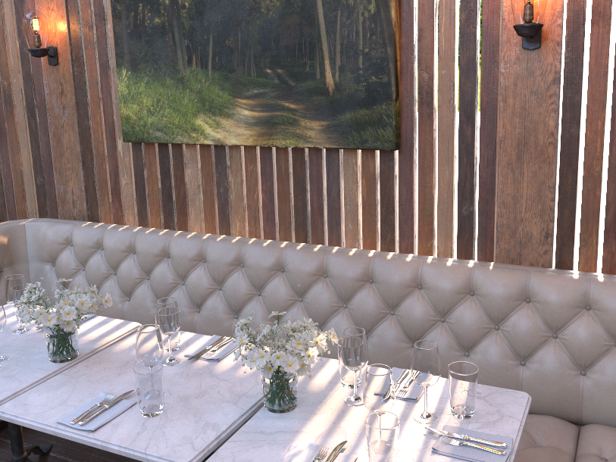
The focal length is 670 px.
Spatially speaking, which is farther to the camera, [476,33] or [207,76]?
[207,76]

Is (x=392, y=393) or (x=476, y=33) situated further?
(x=476, y=33)

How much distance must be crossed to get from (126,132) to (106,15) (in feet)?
2.22

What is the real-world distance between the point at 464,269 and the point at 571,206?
1.75 ft

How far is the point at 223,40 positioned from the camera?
11.1ft

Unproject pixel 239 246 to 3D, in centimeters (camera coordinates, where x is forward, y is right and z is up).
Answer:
(351, -36, -8)

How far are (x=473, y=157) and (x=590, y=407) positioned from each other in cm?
115

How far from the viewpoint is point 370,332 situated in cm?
316

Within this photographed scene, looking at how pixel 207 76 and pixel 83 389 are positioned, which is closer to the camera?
pixel 83 389

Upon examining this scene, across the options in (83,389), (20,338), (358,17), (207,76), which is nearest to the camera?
(83,389)

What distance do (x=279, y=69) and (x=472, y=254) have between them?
4.23 ft

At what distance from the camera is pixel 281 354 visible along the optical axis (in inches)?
78.9

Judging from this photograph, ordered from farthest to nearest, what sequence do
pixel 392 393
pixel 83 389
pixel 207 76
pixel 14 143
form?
1. pixel 14 143
2. pixel 207 76
3. pixel 83 389
4. pixel 392 393

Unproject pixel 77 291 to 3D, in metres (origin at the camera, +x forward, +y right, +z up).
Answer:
(2.62, -0.89, -0.23)

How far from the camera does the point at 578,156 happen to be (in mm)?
2822

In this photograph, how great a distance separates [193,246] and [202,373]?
4.11ft

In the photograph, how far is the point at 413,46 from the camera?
9.93 feet

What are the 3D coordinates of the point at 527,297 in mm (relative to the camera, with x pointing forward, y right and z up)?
(2871, 941, -283)

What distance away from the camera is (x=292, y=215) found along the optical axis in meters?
3.56

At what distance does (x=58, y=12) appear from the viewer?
391 cm

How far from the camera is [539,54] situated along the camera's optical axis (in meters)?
2.79

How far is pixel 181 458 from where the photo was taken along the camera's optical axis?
1940 mm

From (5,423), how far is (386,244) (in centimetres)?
213
